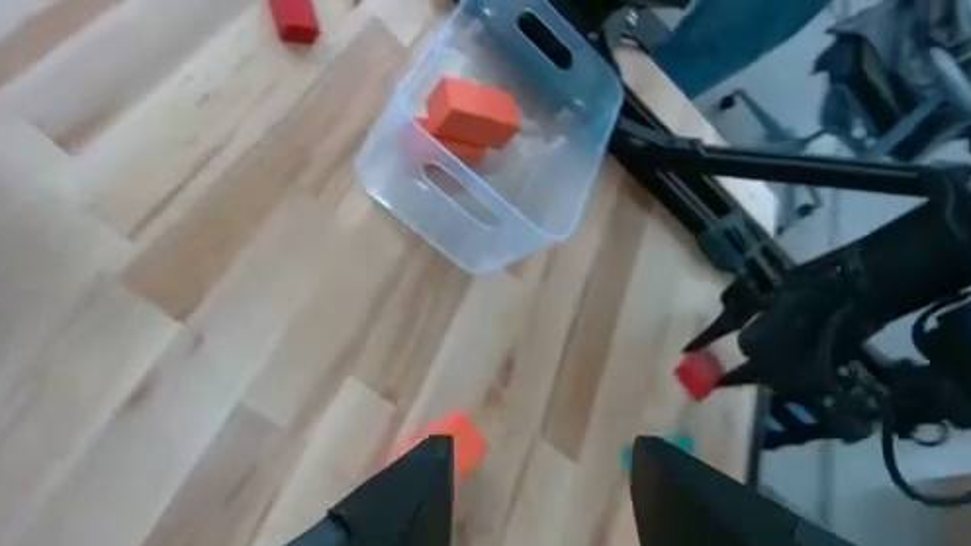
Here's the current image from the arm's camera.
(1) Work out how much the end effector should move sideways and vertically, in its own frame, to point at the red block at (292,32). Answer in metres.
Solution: To line the gripper up with the red block at (292,32) in its own frame, it should move 0.15 m to the left and 0.12 m up.
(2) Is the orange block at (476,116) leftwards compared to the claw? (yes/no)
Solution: yes
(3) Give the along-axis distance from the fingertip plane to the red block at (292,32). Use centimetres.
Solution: That'd be 37 cm.
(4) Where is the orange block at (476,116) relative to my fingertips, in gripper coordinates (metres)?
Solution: The gripper should go 0.02 m to the left, 0.06 m up and 0.37 m forward.
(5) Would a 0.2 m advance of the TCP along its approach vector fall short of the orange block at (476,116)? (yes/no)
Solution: yes
